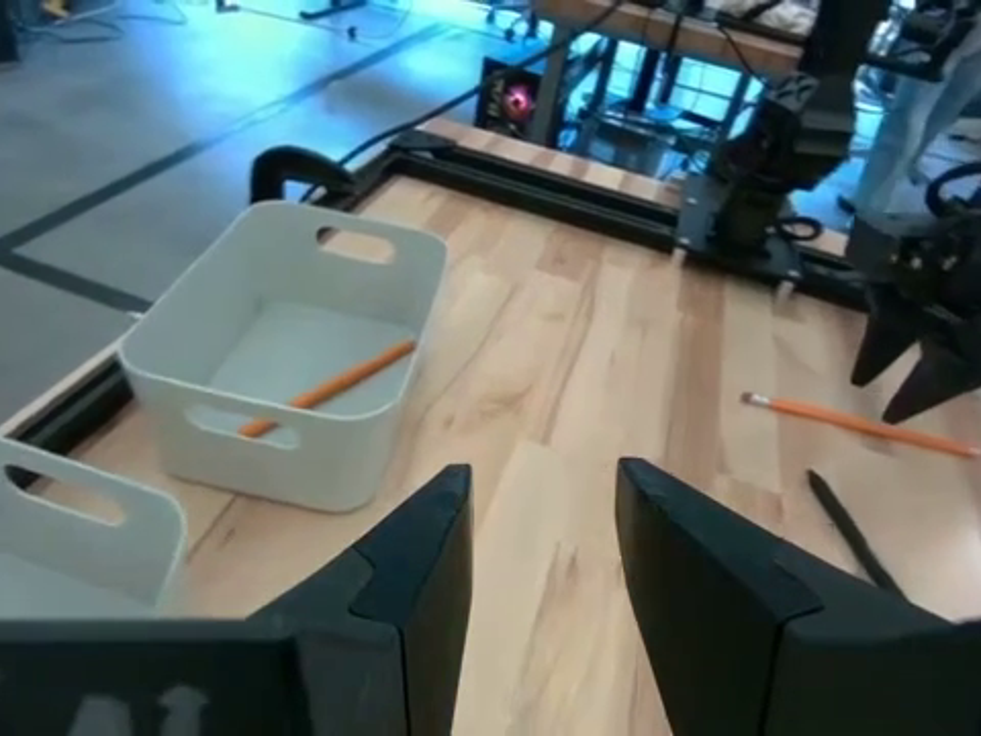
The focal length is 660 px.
Q: What would you say the width of the white bin at (281, 309) is? Report lengths in metres. Tell me briefly.
A: 0.167 meters or so.
